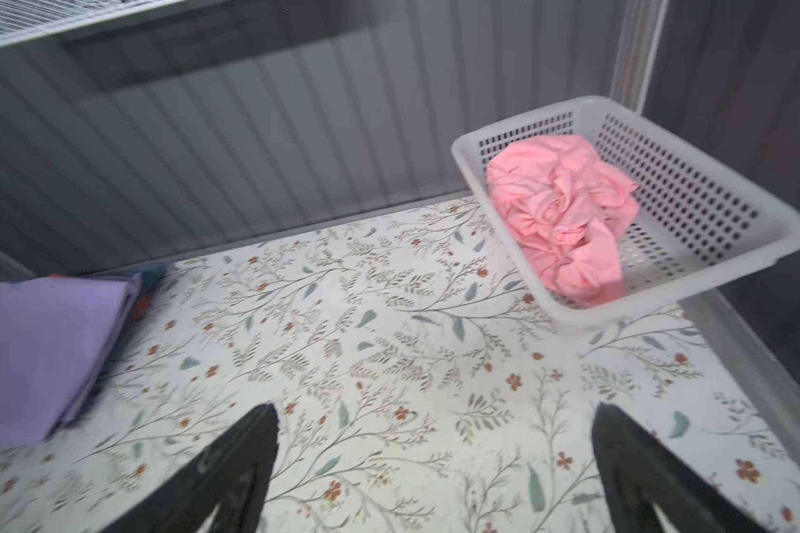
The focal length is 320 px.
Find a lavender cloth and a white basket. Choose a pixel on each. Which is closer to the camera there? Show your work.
Lavender cloth: at (59, 318), depth: about 43.4 cm
White basket: at (714, 228), depth: about 37.0 cm
Depths: 37.0 < 43.4
Answer: white basket
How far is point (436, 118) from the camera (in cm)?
53.3
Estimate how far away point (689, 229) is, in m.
0.401
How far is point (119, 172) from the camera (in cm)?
54.0
